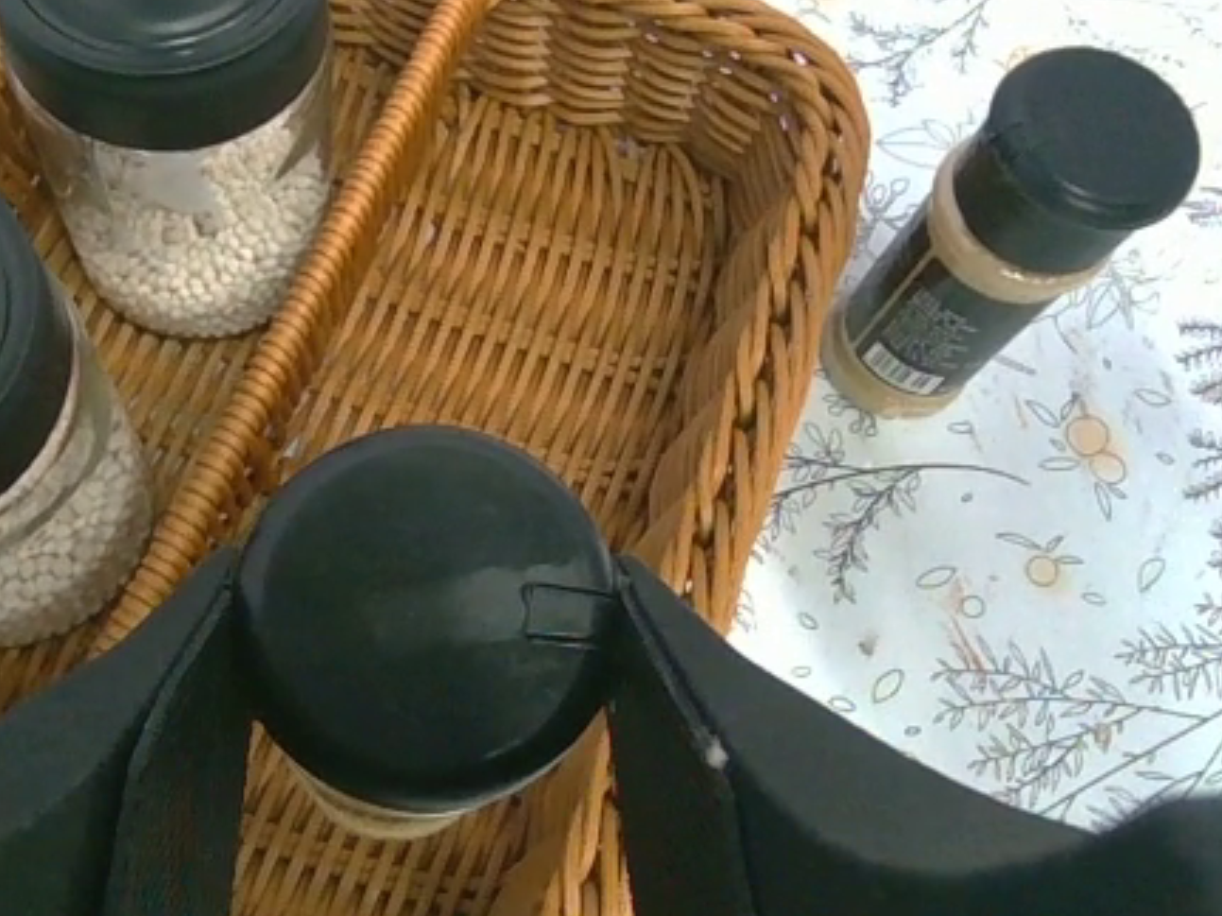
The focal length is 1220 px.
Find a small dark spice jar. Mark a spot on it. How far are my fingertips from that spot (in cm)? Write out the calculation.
Where the fingertips would meet: pixel (436, 575), depth ≈ 14.9 cm
Small dark spice jar: pixel (1078, 165), depth ≈ 23.0 cm
Forward = object depth − fingertip depth = 23.0 − 14.9 = 8.1 cm
Right of the fingertips ≈ 12.1 cm
Down from the fingertips ≈ -6.7 cm
Straight-line distance = √(forward² + right² + down²) = √(8.1² + 12.1² + (-6.7)²) = 16.0 cm
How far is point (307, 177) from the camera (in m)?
0.26
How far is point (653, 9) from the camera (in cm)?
28.9
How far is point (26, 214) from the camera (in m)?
0.31
